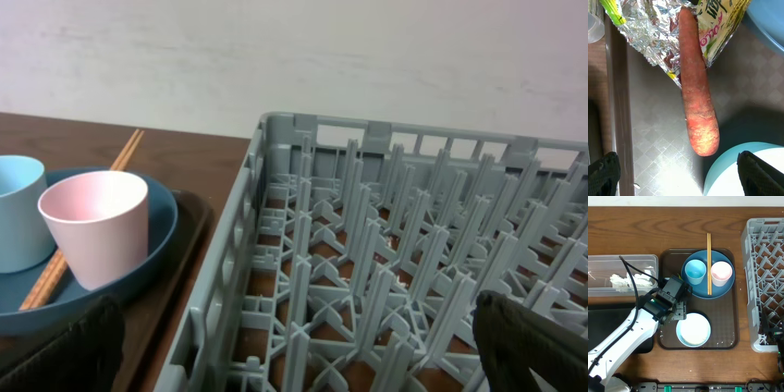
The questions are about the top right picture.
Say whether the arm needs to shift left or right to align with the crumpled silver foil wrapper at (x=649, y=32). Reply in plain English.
From what I can see, left.
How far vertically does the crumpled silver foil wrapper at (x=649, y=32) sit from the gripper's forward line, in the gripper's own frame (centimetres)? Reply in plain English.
Nudge it 5.5 cm up.
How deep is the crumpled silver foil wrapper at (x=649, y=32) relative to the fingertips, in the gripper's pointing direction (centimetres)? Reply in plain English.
About 9.5 cm.
